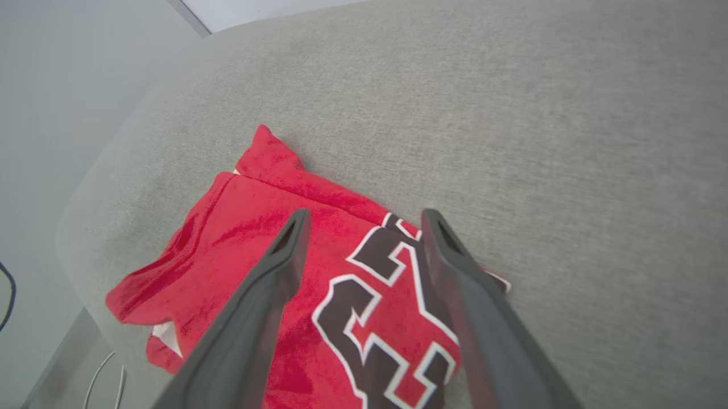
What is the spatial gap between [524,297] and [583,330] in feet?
0.09

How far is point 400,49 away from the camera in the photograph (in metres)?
0.27

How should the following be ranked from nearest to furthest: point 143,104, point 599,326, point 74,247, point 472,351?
1. point 472,351
2. point 599,326
3. point 74,247
4. point 143,104

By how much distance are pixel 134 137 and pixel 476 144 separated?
18.99 inches

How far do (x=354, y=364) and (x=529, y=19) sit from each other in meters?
0.29

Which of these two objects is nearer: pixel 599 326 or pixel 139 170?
pixel 599 326

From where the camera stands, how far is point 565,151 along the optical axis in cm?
15.9

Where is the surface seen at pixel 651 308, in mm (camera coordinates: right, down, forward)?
(126, 46, 115)

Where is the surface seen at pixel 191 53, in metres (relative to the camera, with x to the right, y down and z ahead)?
(-0.331, -0.290, 0.532)

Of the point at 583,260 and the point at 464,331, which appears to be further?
the point at 583,260

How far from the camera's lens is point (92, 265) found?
31.0 cm

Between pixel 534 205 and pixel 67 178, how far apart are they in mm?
1010

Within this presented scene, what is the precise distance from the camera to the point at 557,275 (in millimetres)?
134

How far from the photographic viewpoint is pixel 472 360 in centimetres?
6.6

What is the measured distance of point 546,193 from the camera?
0.500ft

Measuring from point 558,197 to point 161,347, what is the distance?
0.29 meters

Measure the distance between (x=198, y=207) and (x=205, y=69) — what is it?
1.091ft

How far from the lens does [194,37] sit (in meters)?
0.87

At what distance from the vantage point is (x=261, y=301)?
0.07 meters

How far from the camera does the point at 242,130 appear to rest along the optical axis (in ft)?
0.97

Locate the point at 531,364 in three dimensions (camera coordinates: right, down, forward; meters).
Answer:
(0.034, 0.033, 0.054)

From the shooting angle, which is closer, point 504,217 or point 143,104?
point 504,217

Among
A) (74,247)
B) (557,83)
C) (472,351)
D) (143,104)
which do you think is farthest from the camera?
(143,104)
